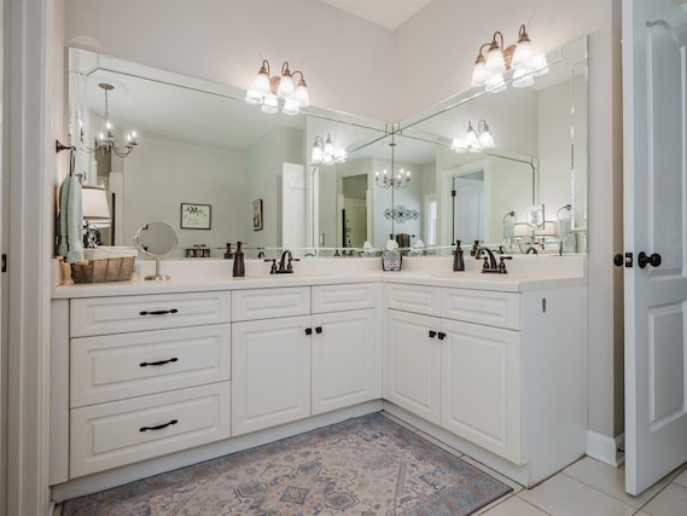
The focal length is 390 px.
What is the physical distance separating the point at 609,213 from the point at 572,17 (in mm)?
1041

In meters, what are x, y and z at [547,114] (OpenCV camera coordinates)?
(1.13, -0.79, 2.13)

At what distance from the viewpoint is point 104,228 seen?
2.06m

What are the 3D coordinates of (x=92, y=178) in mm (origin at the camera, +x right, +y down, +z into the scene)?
(-1313, -417, 2028)

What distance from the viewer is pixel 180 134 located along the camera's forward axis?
229 centimetres

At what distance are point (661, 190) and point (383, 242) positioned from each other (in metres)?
1.80

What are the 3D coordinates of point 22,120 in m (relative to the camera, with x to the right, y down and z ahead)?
(-1.03, -0.44, 1.24)

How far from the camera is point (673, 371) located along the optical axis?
5.71 ft

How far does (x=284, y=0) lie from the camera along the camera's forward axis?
266 centimetres

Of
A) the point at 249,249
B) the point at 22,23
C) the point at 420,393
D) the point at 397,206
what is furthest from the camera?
the point at 397,206

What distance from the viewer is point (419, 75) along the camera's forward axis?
9.70 feet

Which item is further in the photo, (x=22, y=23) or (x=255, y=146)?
(x=255, y=146)

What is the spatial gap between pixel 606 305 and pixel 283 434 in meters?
1.76

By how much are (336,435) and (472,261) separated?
1.36 metres

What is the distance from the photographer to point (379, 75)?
313 centimetres

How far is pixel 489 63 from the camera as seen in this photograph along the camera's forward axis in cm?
234

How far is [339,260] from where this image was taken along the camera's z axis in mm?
2904

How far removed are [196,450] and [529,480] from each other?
1.51m

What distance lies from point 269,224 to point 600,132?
6.29ft

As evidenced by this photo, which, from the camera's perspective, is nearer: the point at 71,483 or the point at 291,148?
the point at 71,483

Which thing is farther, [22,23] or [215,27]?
[215,27]

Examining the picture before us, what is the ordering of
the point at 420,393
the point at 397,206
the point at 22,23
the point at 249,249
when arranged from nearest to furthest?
the point at 22,23 < the point at 420,393 < the point at 249,249 < the point at 397,206

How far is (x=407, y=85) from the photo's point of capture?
3070mm
